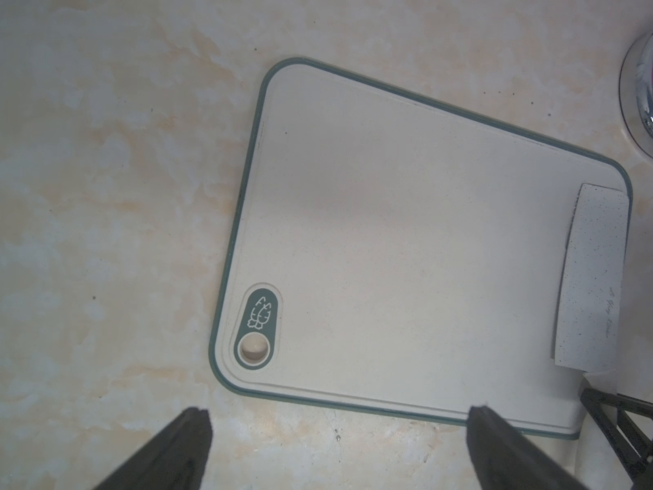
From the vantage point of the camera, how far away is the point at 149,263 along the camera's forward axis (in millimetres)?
226

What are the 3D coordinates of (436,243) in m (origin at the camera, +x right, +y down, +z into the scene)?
(0.106, -0.001, 0.267)

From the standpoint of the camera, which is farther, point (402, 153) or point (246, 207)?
point (402, 153)

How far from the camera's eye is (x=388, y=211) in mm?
260

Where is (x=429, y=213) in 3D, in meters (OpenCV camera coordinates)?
(0.100, -0.028, 0.267)

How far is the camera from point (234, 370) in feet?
0.762

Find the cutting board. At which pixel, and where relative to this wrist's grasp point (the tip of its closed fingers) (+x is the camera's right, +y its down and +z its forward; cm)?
[394, 254], offset (6.5, -4.3, 16.5)

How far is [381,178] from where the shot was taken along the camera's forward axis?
26.0 cm

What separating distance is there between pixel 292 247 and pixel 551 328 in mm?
278

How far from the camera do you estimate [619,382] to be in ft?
0.980

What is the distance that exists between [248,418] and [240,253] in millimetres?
134

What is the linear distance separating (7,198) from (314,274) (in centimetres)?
24.8

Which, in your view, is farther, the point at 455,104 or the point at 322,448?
the point at 455,104

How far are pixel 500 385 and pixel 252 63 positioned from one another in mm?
371

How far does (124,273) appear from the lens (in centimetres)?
22.3

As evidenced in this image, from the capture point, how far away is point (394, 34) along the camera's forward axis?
26.9cm

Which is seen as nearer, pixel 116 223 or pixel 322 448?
pixel 116 223

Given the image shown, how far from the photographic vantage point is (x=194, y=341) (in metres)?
0.230
